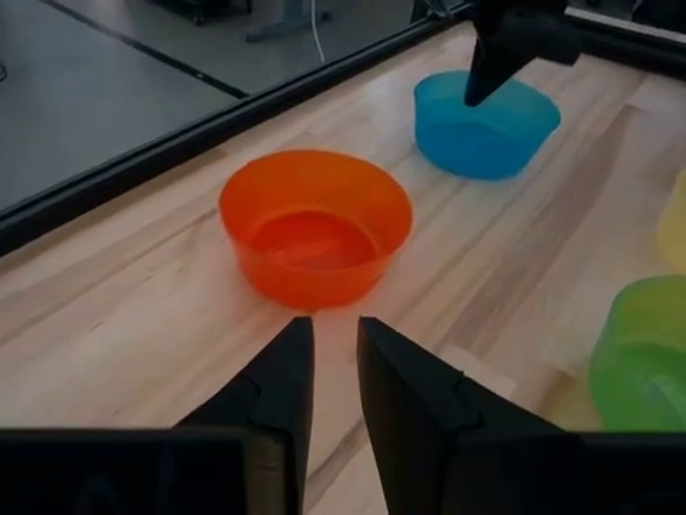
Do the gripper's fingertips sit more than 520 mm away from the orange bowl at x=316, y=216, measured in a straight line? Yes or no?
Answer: no
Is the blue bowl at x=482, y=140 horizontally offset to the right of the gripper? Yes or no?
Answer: yes
